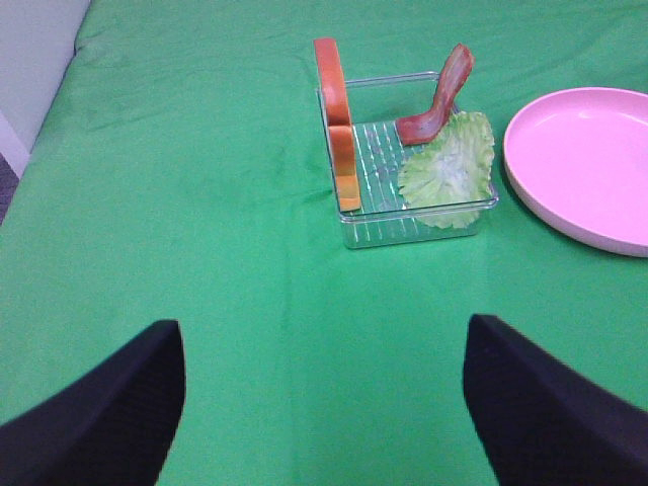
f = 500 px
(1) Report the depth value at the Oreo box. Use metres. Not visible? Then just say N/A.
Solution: N/A
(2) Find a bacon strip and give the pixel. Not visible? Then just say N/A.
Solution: <437, 101>
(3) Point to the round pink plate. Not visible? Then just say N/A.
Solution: <582, 162>
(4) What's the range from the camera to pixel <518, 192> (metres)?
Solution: Somewhere near 0.456 m.
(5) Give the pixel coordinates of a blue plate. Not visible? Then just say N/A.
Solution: N/A
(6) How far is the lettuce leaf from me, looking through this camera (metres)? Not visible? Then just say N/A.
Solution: About 0.478 m.
